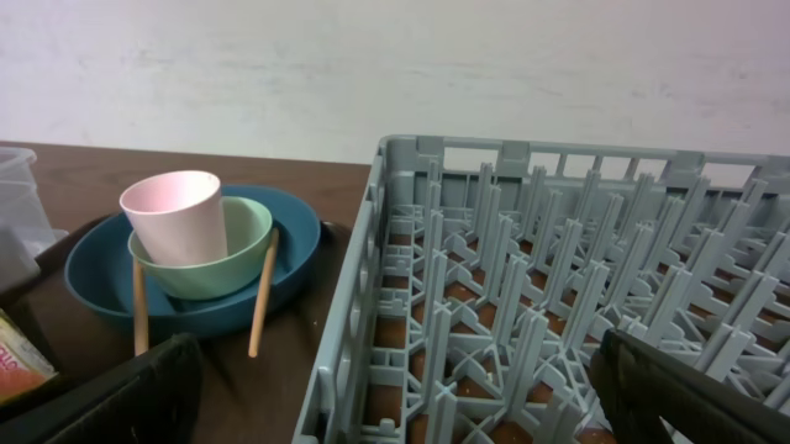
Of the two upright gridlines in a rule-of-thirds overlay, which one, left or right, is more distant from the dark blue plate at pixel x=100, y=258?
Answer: Right
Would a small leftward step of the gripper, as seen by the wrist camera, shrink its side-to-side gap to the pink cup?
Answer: Yes
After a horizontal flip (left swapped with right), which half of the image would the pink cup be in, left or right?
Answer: Right
